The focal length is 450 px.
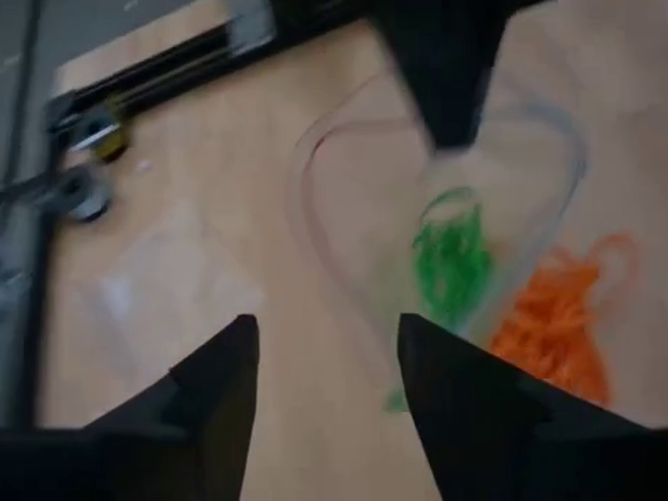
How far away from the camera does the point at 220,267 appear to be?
1.488 feet

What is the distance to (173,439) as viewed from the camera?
4.9 cm

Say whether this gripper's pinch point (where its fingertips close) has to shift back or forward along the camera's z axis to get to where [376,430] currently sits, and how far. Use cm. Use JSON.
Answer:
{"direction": "forward", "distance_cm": 24.3}

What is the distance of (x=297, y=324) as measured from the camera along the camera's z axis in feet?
1.33

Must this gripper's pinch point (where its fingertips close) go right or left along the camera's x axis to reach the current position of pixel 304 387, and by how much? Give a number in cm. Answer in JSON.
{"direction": "left", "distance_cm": 2.6}

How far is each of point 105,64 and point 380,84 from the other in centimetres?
42.9

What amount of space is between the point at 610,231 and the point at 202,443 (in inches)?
15.56

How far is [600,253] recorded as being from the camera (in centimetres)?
36.8

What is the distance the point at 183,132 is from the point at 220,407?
1.782ft

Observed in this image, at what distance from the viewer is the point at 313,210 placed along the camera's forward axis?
45.4 cm

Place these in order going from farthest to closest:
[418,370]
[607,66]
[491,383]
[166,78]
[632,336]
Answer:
1. [166,78]
2. [607,66]
3. [632,336]
4. [418,370]
5. [491,383]

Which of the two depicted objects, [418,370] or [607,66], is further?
[607,66]

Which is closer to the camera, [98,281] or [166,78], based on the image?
[98,281]

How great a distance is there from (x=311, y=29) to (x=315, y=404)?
0.43 metres

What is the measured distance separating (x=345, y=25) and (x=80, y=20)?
7.088 feet

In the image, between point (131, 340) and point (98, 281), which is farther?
point (98, 281)

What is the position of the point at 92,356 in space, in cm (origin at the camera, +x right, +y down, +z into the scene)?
(-25.3, 11.2, 44.8)

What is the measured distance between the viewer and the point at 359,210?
44.1 centimetres

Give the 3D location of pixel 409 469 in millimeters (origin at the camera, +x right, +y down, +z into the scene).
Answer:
(55, 162, 336)

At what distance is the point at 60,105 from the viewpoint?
60.4cm

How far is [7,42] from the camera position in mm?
2212

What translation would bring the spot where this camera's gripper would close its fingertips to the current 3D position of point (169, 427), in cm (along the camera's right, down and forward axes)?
(-2.1, 0.2, -5.5)

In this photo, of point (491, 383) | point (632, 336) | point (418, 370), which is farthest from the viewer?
point (632, 336)

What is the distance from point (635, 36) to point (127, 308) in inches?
22.17

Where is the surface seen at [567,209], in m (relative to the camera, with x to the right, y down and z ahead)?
(0.192, -0.034, 0.390)

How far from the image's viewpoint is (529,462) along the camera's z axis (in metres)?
0.06

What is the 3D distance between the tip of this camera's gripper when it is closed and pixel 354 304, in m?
0.29
